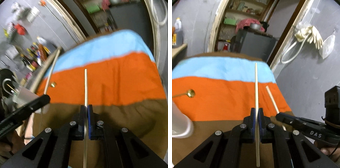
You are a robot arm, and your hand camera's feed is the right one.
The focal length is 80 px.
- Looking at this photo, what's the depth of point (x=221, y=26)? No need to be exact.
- 133cm
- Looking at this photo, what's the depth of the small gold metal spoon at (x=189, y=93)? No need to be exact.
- 18cm
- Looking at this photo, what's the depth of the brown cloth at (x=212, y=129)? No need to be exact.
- 15cm
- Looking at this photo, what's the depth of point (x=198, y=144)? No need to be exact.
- 10cm
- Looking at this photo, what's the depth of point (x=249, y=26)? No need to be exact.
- 117cm
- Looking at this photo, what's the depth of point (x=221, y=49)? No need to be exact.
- 150cm
